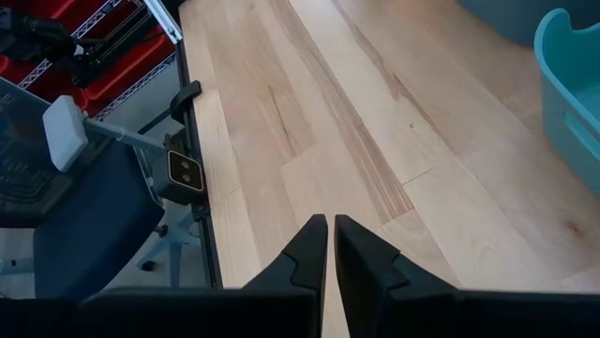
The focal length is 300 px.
The point at 429,116 lies at roughly 250mm from the camera.
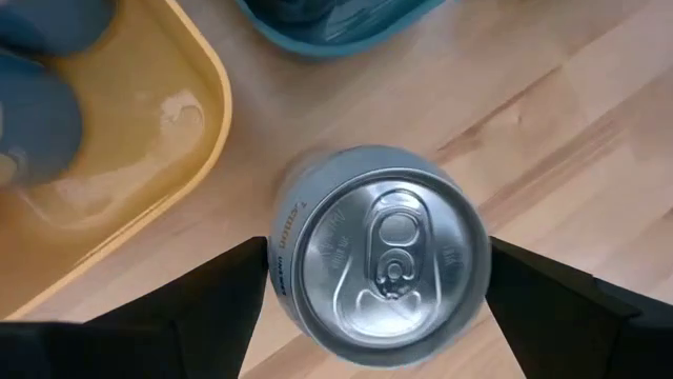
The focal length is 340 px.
The point at 8,241 lies at roughly 173mm from the camera.
